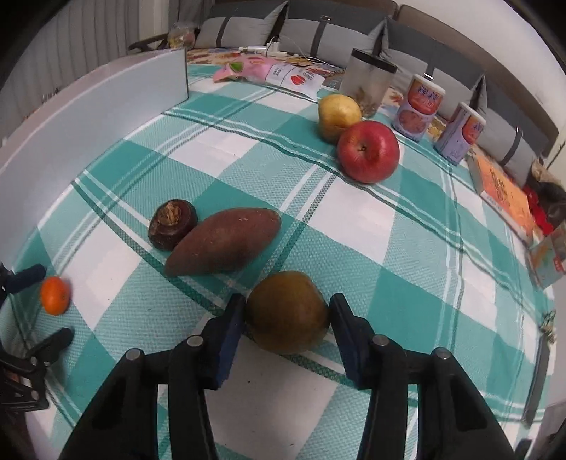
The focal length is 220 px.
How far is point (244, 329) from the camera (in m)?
0.132
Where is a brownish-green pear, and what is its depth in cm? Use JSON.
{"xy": [287, 311], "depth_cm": 10.1}
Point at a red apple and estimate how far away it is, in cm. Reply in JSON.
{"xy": [368, 151], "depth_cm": 18.8}
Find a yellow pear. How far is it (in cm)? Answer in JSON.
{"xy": [338, 116], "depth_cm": 21.0}
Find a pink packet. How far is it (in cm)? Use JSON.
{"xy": [269, 71], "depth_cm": 31.7}
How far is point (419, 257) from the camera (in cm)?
18.2
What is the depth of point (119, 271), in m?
0.136
